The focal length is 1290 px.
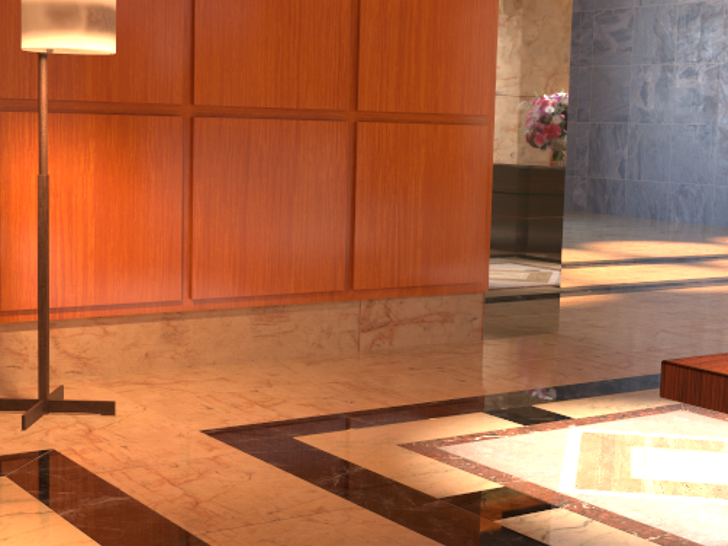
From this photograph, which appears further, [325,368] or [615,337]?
[615,337]

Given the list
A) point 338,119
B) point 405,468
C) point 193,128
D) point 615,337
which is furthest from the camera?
point 615,337

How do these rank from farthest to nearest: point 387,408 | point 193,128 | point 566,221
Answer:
point 566,221 > point 193,128 > point 387,408

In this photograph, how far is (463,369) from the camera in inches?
217

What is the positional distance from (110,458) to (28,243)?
51.5 inches

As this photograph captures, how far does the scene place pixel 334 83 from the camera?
5614 millimetres

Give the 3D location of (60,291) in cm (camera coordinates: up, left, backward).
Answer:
(-7, 118, -503)

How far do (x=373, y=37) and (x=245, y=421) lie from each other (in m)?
2.05

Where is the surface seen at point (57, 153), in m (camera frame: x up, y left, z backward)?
(0.46, 1.18, -4.96)

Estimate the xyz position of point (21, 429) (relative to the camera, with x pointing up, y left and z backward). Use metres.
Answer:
(-0.52, 1.14, -4.28)

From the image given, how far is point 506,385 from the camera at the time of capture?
17.0ft

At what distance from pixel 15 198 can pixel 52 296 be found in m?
0.41

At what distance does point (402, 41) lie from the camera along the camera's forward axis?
579 cm

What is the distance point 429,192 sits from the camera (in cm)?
597

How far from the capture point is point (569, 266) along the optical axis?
980cm

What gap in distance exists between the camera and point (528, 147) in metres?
6.32

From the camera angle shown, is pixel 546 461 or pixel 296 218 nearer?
pixel 546 461

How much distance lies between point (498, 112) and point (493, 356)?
1206 millimetres

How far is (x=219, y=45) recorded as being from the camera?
529cm

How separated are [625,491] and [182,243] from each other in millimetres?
2337

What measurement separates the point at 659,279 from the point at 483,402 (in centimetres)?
455

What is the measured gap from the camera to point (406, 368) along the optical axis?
217 inches

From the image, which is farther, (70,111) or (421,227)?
(421,227)
